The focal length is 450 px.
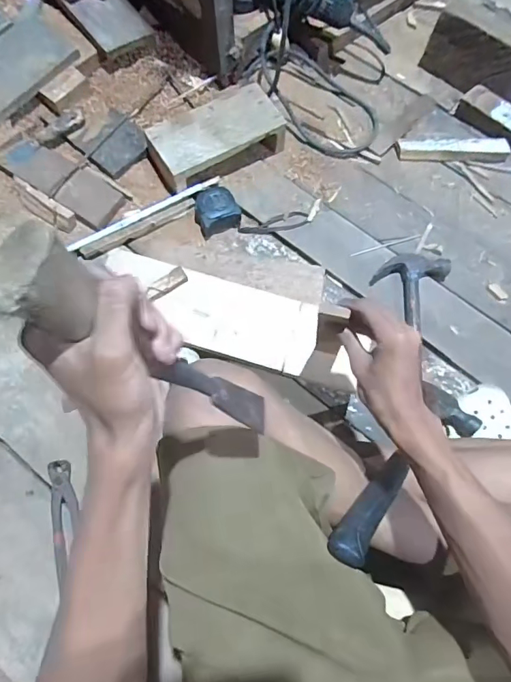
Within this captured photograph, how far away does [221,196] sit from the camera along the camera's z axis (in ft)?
2.469

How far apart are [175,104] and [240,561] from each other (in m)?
0.785

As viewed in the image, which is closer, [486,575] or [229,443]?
[486,575]

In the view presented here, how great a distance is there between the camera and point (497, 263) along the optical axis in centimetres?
76.5

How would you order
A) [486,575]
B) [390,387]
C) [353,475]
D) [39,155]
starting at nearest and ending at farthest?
[486,575] → [390,387] → [353,475] → [39,155]

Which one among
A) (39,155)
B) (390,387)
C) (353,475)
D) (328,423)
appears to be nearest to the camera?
(390,387)

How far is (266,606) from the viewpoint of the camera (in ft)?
1.314

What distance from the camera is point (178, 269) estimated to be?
63.8 centimetres

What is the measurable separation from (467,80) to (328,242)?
16.73 inches

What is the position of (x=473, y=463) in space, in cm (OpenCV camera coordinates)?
(25.5, 14.3, 53.2)

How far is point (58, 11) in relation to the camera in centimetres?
81.5

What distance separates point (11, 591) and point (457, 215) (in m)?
0.891

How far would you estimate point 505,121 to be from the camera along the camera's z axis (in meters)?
0.828

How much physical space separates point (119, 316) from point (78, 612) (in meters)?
0.187

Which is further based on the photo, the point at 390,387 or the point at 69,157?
the point at 69,157

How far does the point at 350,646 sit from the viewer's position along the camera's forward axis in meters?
0.392

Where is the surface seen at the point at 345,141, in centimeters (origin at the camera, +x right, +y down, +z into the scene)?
(16.4, -36.4, 83.1)

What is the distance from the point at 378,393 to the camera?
0.434 meters

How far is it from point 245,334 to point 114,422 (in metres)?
0.376

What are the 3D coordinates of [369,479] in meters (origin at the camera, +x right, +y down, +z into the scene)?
(0.128, 0.155, 0.511)

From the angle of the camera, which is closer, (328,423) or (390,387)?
(390,387)

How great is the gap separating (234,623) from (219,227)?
0.570 metres

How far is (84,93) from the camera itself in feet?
2.572
